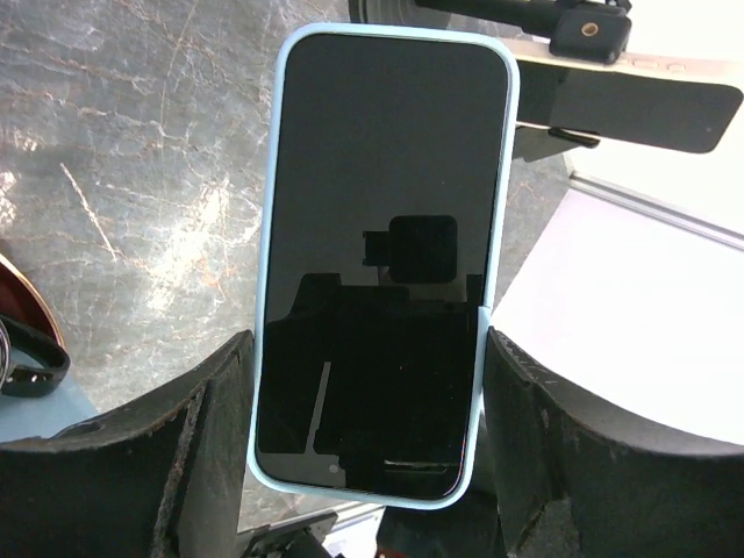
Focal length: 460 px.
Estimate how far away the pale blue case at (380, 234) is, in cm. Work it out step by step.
Real size ≈ 14.9 cm
Edges: (354, 500), (402, 27)
Size in pixels = sqrt((402 - 354)^2 + (500 - 27)^2) = 475 px
Distance = focal length * real size / size in pixels = 460 * 14.9 / 475 = 14.4 cm
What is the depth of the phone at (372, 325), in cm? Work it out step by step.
Real size ≈ 14.8 cm
Edges: (356, 498), (402, 28)
Size in pixels = sqrt((402 - 356)^2 + (498 - 28)^2) = 472 px
Distance = focal length * real size / size in pixels = 460 * 14.8 / 472 = 14.4 cm
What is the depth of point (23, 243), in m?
0.25
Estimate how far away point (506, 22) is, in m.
0.31
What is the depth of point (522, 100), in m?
0.30
